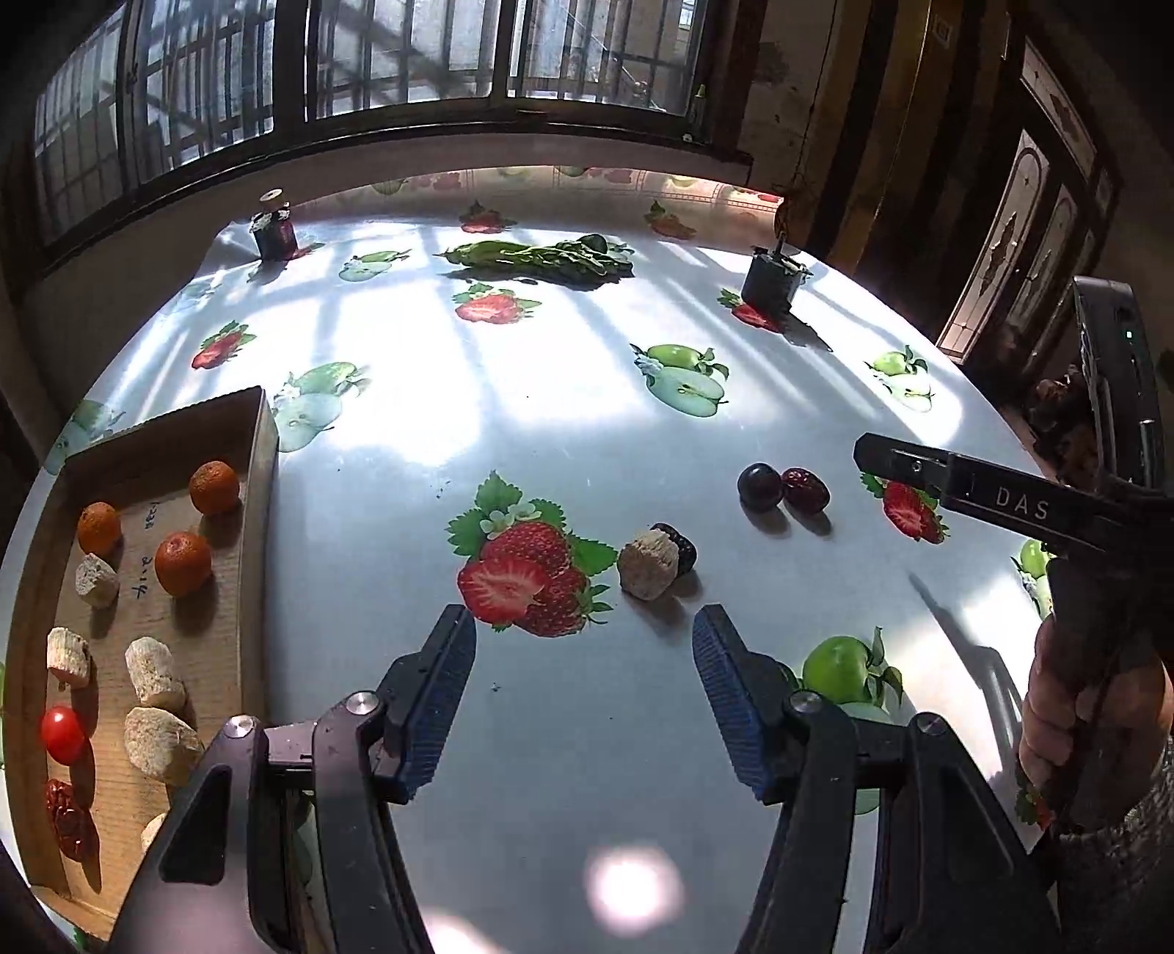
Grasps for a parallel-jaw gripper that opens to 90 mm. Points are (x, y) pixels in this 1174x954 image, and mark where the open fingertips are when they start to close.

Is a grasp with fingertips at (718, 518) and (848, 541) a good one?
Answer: No

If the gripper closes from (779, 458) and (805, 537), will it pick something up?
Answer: Yes

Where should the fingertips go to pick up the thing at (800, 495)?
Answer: [[717, 492], [837, 506]]

